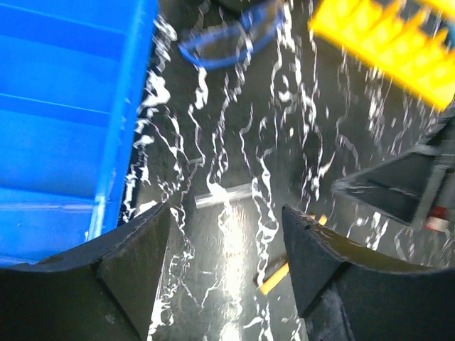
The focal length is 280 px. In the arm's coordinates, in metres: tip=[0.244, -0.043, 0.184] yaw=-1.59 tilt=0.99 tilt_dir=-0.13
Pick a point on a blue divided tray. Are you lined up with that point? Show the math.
Blue divided tray: at (75, 55)
Going straight down, the gripper lands at: (199, 207)
Error right in the picture ≈ -0.146 m
Error up in the picture ≈ 0.168 m
Picture right, in the arm's axes = (cos(yaw), sin(yaw)) = (cos(-1.59), sin(-1.59)) = (-0.019, -1.000)
Picture up, in the arm's axes = (-sin(yaw), cos(yaw)) = (1.000, -0.019)
Move = error right × picture right + error up × picture up = -0.146 × (-0.019, -1.000) + 0.168 × (1.000, -0.019) = (0.171, 0.143) m
Target = tip + move = (0.244, -0.043) + (0.171, 0.143) = (0.415, 0.100) m
Length of the move = √(0.171² + 0.143²) = 0.223 m
Lined up (within 0.02 m)? 0.223 ≥ 0.02, so no
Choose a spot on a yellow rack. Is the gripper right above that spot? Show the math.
Yellow rack: at (372, 31)
Going straight down, the gripper lands at: (199, 207)
Error right in the picture ≈ 0.214 m
Error up in the picture ≈ 0.229 m
Picture right, in the arm's axes = (cos(yaw), sin(yaw)) = (cos(-1.59), sin(-1.59)) = (-0.019, -1.000)
Picture up, in the arm's axes = (-sin(yaw), cos(yaw)) = (1.000, -0.019)
Move = error right × picture right + error up × picture up = 0.214 × (-0.019, -1.000) + 0.229 × (1.000, -0.019) = (0.225, -0.218) m
Target = tip + move = (0.244, -0.043) + (0.225, -0.218) = (0.469, -0.261) m
Length of the move = √(0.225² + (-0.218)²) = 0.313 m
Lined up (within 0.02 m)? 0.313 ≥ 0.02, so no
